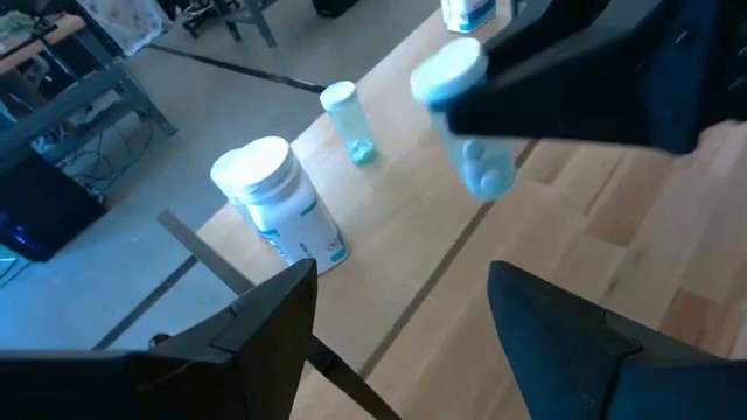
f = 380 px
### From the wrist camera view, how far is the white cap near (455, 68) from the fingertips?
0.062 metres

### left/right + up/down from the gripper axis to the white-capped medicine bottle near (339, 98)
left 0.037 metres, up 0.041 metres

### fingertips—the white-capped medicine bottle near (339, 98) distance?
0.188 metres

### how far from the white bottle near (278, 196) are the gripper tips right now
0.108 metres

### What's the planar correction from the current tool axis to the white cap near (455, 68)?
right 0.012 metres, up 0.058 metres

